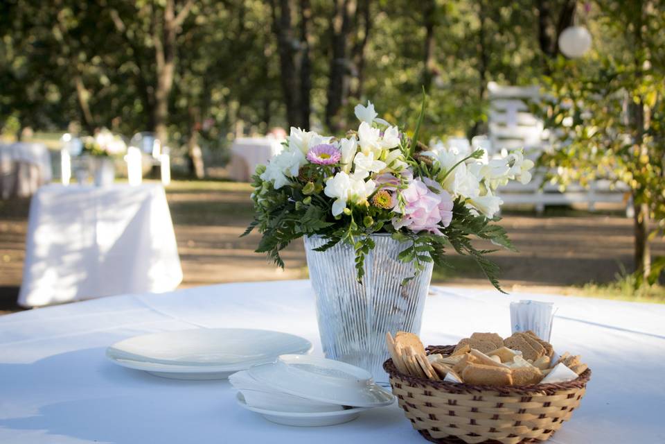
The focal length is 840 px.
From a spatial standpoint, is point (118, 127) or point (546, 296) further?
point (118, 127)

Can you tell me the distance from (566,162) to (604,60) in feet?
2.57

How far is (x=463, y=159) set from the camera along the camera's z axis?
1.45m

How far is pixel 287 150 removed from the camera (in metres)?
1.50

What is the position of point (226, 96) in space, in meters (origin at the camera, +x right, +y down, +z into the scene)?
(-3.72, -4.42, 29.58)

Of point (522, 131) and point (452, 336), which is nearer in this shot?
point (452, 336)

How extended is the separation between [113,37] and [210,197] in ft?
31.4

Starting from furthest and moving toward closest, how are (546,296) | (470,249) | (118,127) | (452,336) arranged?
(118,127), (546,296), (452,336), (470,249)

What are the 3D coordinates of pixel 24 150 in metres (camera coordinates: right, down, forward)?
(-5.90, -1.37, 16.11)

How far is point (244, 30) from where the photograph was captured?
28359 mm

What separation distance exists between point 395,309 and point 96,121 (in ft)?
82.5

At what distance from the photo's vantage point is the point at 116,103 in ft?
83.9

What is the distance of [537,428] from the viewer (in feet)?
3.61

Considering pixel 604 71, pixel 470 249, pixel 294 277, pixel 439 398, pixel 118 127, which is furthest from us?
pixel 118 127

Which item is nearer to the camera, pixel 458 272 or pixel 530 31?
pixel 458 272

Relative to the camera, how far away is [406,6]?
2564cm

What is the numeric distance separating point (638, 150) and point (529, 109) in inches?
33.8

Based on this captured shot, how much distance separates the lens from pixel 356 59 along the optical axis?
23.6m

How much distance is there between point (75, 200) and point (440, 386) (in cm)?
544

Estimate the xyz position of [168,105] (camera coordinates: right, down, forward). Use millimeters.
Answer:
(-4909, -3498, 25203)

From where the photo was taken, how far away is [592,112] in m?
6.67

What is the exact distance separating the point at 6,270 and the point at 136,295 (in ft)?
20.9

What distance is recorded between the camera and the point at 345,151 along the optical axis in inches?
55.1
